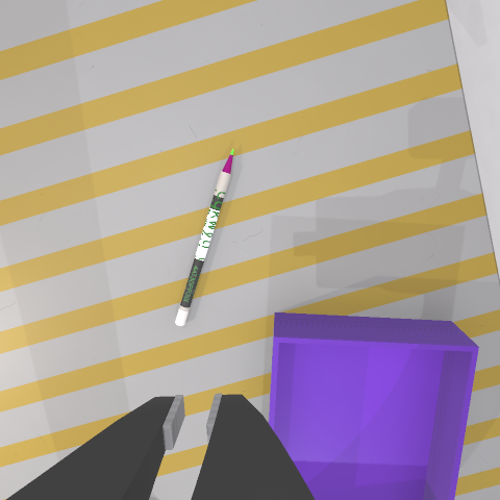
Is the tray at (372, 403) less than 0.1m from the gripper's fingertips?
No

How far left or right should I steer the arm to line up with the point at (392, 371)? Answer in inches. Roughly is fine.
right by 4

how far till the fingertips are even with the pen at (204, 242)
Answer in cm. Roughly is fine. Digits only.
21

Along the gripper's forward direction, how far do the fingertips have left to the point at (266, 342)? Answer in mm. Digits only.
219

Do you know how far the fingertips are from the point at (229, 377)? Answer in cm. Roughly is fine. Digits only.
25

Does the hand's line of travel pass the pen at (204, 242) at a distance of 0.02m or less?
No

